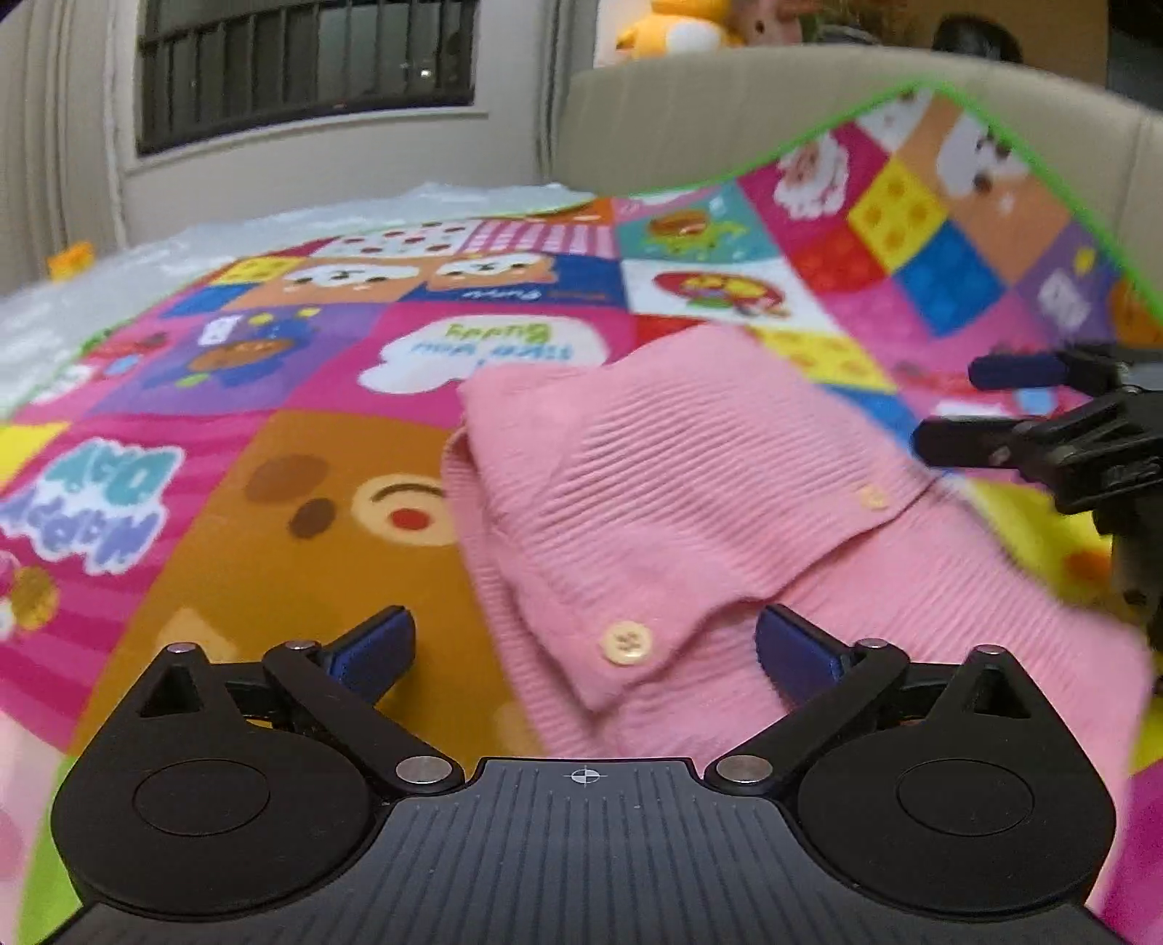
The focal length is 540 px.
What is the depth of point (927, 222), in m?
0.408
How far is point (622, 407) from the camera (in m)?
0.182
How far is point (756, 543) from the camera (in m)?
0.151
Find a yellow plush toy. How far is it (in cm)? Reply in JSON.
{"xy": [680, 24], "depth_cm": 92.3}
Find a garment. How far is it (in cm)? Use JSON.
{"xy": [680, 487], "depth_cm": 16.2}
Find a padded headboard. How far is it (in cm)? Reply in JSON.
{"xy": [684, 119], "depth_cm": 73.4}
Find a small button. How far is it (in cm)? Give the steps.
Position in the image: (627, 641)
Edges: (601, 643), (651, 643)
Apparent span = 651 - 601 = 50 px
True span ≈ 1.2 cm
Distance from the camera = focal length * true span / apparent span = 540 * 1.2 / 50 = 13.0 cm
